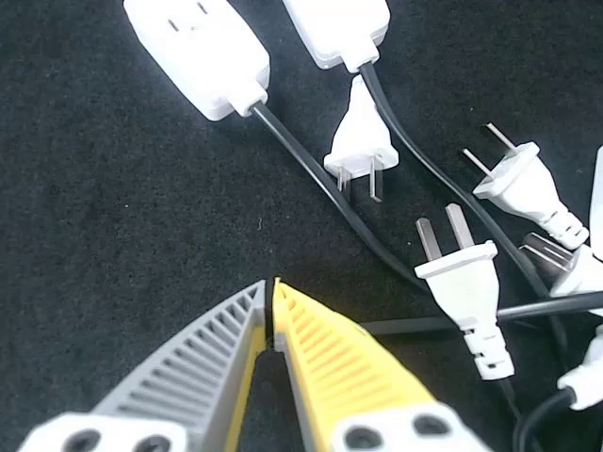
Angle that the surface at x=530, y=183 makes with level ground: 9°
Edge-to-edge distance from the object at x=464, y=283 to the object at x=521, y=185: 0.6 inches
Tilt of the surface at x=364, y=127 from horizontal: 31°
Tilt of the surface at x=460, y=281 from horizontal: 31°
